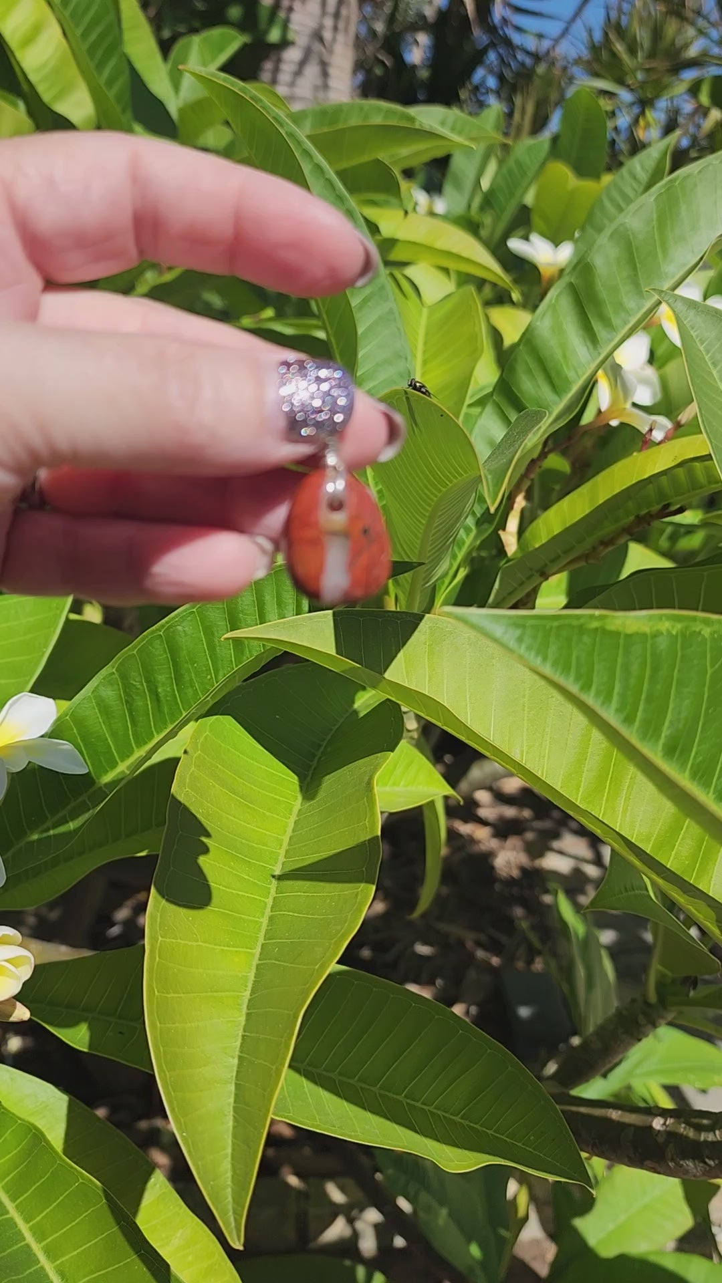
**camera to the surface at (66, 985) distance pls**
Approximately 52.8 cm

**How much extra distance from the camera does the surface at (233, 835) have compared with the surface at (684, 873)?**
Approximately 7.9 cm

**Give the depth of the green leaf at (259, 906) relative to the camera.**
Approximately 44.6 cm

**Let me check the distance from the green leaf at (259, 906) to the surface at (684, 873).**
Approximately 14.5 cm

